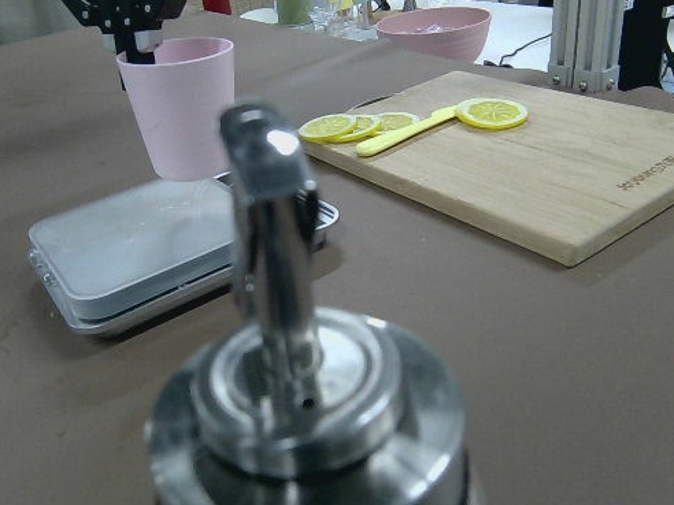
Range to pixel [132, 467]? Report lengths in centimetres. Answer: 30.5 cm
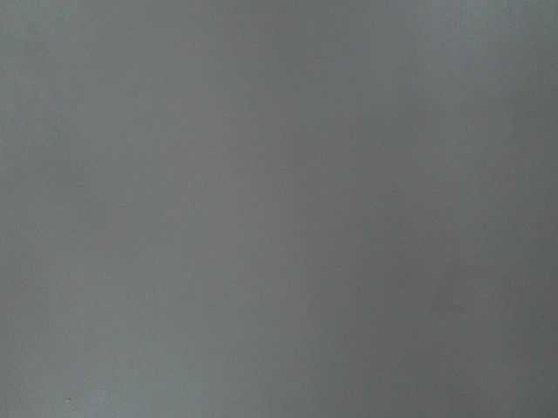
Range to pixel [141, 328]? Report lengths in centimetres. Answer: 37.4 cm
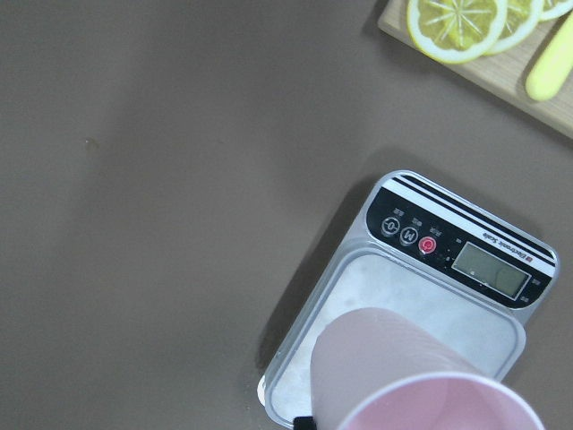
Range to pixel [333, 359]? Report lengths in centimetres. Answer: 17.6 cm
